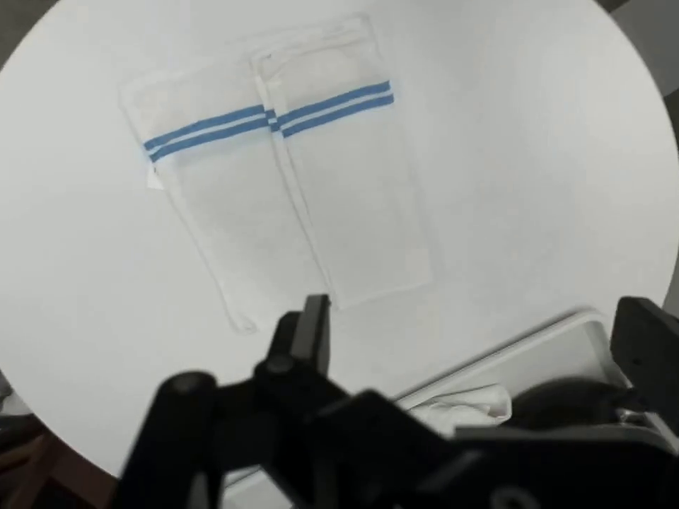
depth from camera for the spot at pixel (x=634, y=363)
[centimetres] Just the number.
14.5

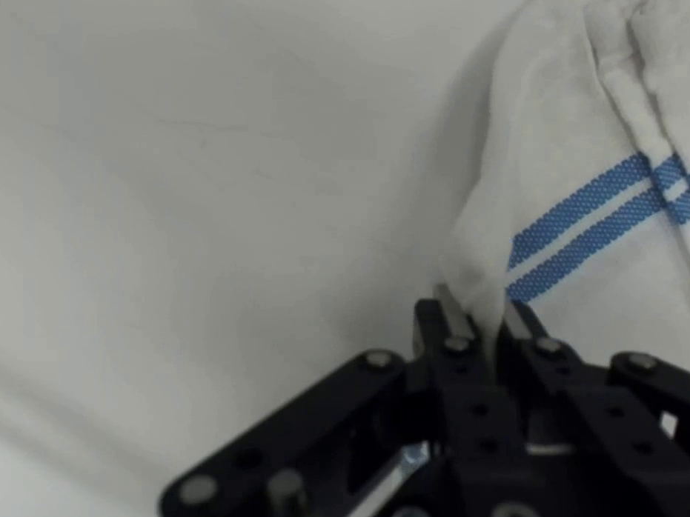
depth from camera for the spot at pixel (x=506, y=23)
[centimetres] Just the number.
17.4

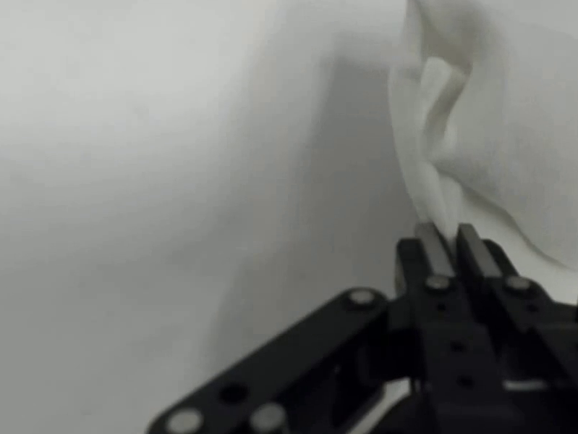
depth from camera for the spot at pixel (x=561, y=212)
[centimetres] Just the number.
19.2

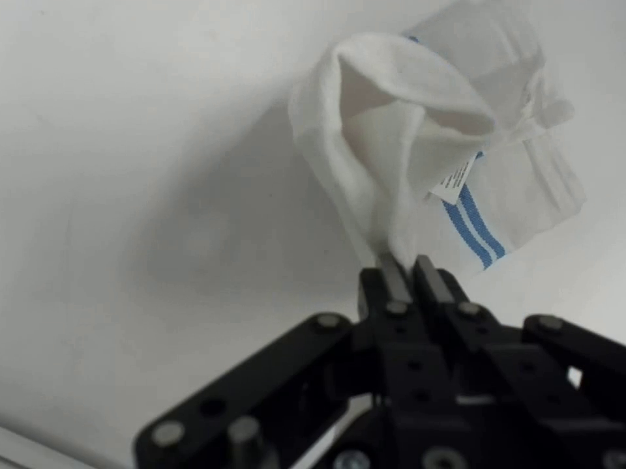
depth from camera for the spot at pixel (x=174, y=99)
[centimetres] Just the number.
32.0

